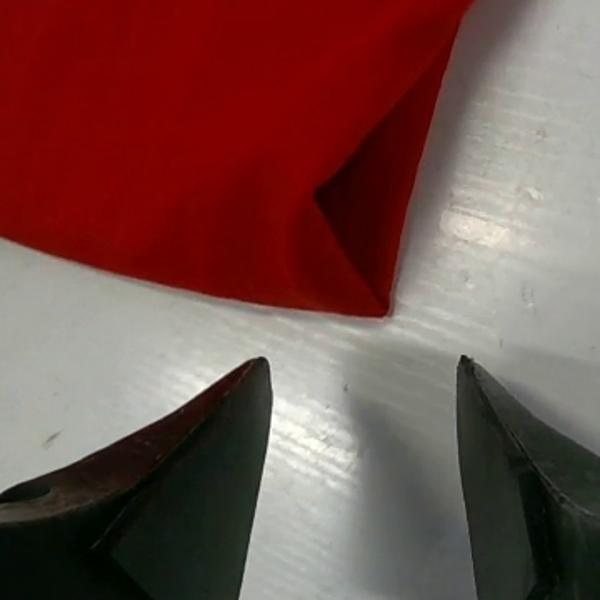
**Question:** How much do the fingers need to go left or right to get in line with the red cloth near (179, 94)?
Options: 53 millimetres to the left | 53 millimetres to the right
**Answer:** 53 millimetres to the left

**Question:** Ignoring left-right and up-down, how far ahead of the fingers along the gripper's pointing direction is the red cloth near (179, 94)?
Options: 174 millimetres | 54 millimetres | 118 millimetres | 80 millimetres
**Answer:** 80 millimetres

